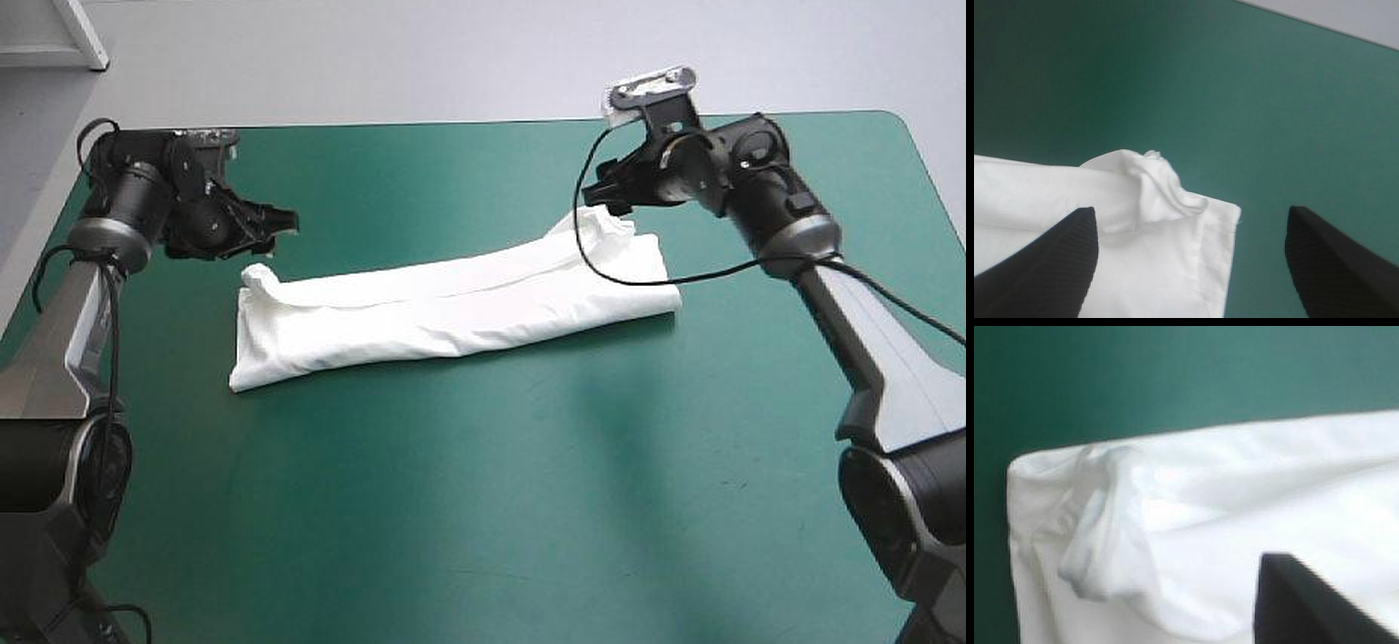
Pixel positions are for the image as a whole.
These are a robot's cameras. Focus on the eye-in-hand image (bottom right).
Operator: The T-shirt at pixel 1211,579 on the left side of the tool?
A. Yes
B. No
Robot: B
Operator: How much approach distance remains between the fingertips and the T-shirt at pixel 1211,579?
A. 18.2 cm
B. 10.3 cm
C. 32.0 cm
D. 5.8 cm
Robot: B
